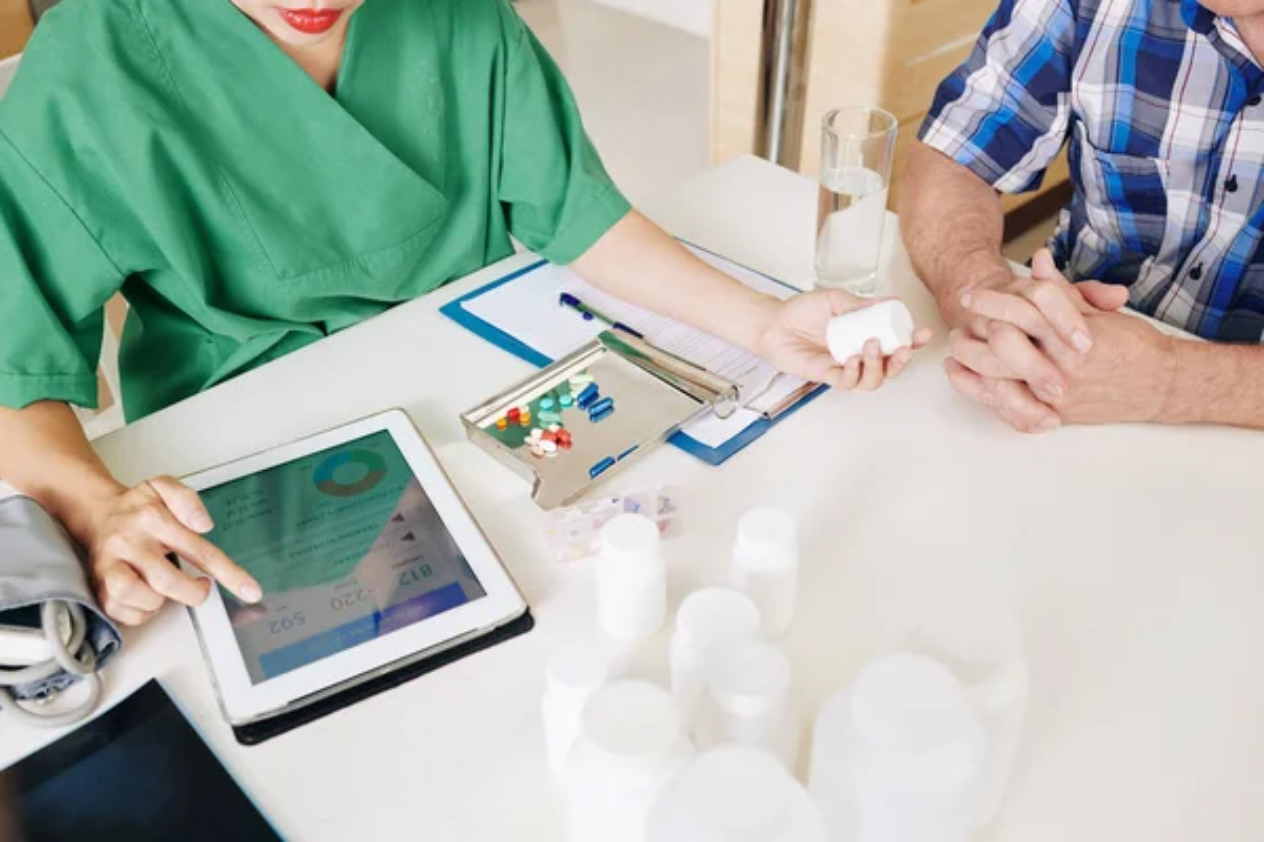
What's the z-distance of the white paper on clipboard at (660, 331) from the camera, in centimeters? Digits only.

125.7

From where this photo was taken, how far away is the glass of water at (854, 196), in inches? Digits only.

49.8

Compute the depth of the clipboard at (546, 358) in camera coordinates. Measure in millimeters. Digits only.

1216

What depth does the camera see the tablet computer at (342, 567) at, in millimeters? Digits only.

1026

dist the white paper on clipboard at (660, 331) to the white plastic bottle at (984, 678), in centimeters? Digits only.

46.6

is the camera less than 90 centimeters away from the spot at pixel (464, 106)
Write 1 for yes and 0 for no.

0

